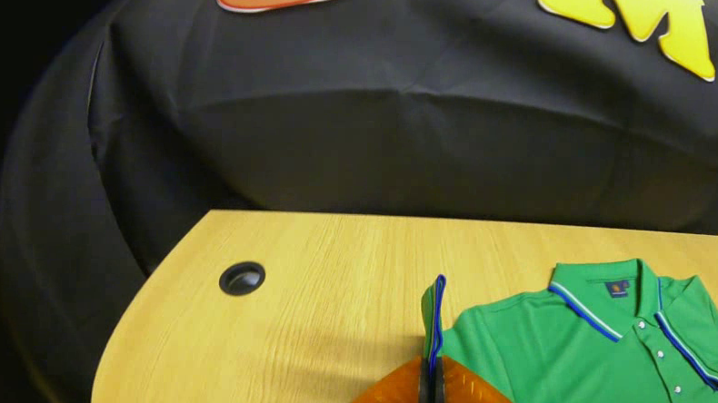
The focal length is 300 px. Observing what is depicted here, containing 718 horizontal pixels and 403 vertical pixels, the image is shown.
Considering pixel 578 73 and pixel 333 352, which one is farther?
pixel 578 73

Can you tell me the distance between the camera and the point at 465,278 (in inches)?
10.54

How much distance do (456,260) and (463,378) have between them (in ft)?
0.674

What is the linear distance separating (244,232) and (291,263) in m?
0.107

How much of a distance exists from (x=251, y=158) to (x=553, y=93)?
393 mm

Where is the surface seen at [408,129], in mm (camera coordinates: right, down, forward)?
(54, -98, 333)

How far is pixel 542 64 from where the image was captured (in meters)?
0.258

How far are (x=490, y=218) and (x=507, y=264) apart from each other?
0.112 meters

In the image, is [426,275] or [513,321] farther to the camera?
[426,275]

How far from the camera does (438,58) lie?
0.938 feet

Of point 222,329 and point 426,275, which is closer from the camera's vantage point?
point 222,329

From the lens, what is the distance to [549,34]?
9.27 inches

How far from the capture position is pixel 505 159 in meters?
0.329

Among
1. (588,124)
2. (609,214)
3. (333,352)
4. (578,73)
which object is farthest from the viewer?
(609,214)

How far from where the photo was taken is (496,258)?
0.962 ft

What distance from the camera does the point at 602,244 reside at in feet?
0.966

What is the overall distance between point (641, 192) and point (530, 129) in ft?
0.789

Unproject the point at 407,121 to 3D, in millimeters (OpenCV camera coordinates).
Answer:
(52, -108, 328)

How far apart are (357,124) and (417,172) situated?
0.101 m

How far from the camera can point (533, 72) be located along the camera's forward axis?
267mm

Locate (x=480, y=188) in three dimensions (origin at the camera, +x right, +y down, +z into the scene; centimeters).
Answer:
(15.7, -2.3, 35.7)

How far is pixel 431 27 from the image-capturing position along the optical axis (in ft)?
0.884

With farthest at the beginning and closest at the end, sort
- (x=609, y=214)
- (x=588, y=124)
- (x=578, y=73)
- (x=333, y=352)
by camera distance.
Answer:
1. (x=609, y=214)
2. (x=588, y=124)
3. (x=578, y=73)
4. (x=333, y=352)
